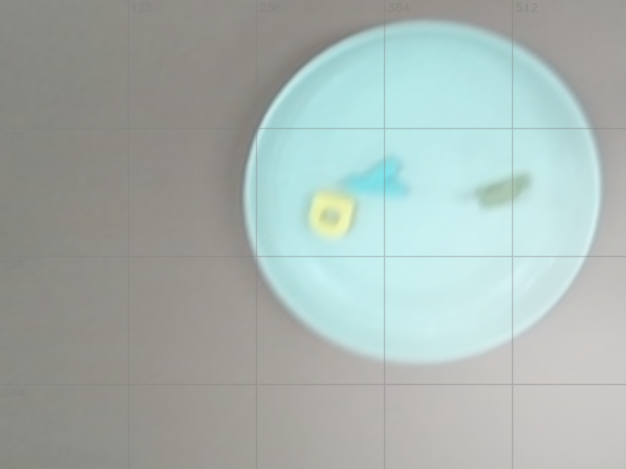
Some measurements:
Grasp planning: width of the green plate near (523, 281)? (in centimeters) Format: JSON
{"answer_cm": 19.9}
